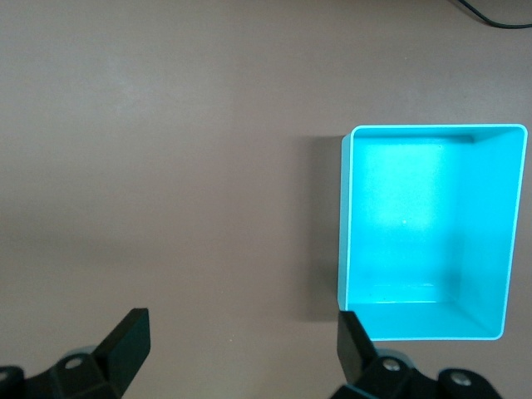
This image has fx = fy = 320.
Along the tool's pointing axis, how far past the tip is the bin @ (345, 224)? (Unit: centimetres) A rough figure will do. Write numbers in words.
thirty-three centimetres

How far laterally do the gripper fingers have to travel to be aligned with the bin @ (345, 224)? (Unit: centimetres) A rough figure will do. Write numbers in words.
right: thirteen centimetres

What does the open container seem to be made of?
It seems to be made of smooth plastic.

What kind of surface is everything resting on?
It is a plain, smooth, greyish-beige surface with a slight sheen.

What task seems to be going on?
The gripper is open beside an empty container, perhaps about to grasp or move it, but the exact task isn't clear.

